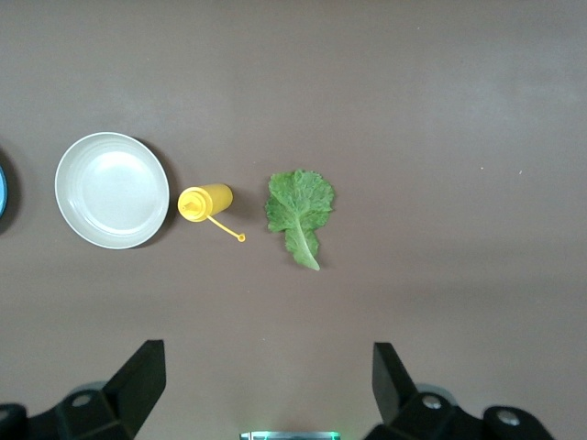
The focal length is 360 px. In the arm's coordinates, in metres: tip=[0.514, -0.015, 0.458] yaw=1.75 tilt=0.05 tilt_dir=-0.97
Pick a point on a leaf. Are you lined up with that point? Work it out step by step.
Leaf: at (298, 208)
Spot straight below the gripper: (299, 221)
Offset right in the picture: about -0.001 m
Offset up in the picture: about 0.022 m
Picture right, in the arm's axes = (cos(yaw), sin(yaw)) = (cos(1.75), sin(1.75)) = (-0.178, 0.984)
Picture up, in the arm's axes = (-sin(yaw), cos(yaw)) = (-0.984, -0.178)
Move = offset right * picture right + offset up * picture up = -0.001 * (-0.178, 0.984) + 0.022 * (-0.984, -0.178) = (-0.021, -0.005) m
Goal = tip + move = (0.514, -0.015) + (-0.021, -0.005) = (0.493, -0.020) m
Distance to move = sqrt((-0.021)^2 + (-0.005)^2) = 0.022 m
Lined up (within 0.02 m)? 0.022 >= 0.02, so no
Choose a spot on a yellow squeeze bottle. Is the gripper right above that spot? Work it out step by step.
Yellow squeeze bottle: at (200, 202)
Spot straight below the gripper: (299, 221)
Offset right in the picture: about -0.127 m
Offset up in the picture: about 0.044 m
Picture right, in the arm's axes = (cos(yaw), sin(yaw)) = (cos(1.75), sin(1.75)) = (-0.178, 0.984)
Picture up, in the arm's axes = (-sin(yaw), cos(yaw)) = (-0.984, -0.178)
Move = offset right * picture right + offset up * picture up = -0.127 * (-0.178, 0.984) + 0.044 * (-0.984, -0.178) = (-0.021, -0.133) m
Goal = tip + move = (0.514, -0.015) + (-0.021, -0.133) = (0.493, -0.148) m
Distance to move = sqrt((-0.021)^2 + (-0.133)^2) = 0.135 m
Lined up (within 0.02 m)? 0.135 >= 0.02, so no
